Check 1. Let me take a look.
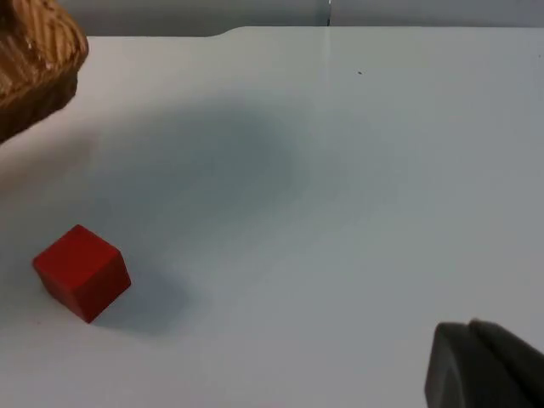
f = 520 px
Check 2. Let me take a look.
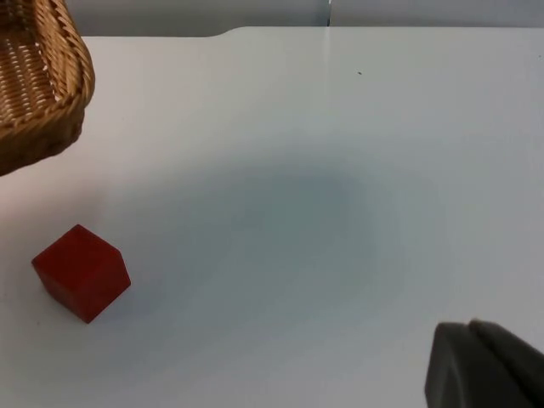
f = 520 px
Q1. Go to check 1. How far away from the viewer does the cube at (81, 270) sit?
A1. 15.9 inches

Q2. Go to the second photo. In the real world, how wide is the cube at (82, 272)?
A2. 2.7 inches

